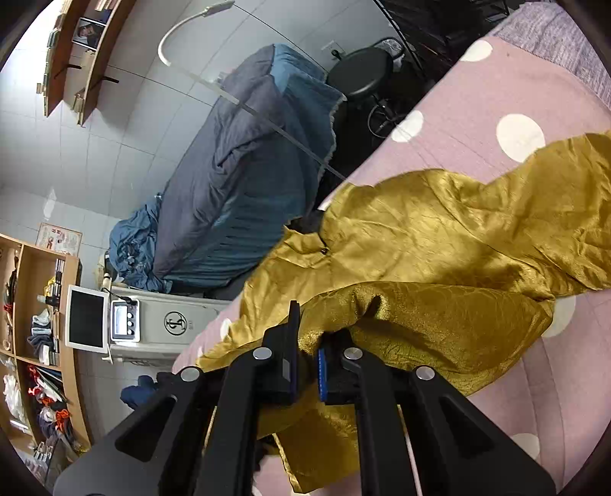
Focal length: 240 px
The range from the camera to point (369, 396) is 6 cm.
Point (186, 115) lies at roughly 122 cm from the camera.
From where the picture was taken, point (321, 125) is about 79 cm away.
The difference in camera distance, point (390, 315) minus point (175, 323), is -105 cm.
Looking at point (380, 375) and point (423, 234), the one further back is point (423, 234).
